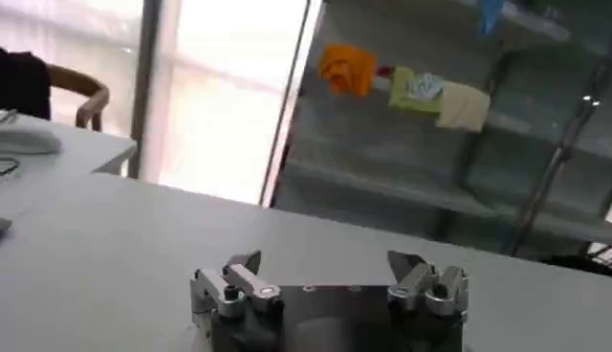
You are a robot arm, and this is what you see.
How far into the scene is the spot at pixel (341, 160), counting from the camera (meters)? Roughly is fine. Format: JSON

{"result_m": 1.3}

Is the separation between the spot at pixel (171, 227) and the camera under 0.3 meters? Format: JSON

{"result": false}

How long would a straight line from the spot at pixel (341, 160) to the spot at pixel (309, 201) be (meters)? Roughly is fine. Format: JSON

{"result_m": 0.3}

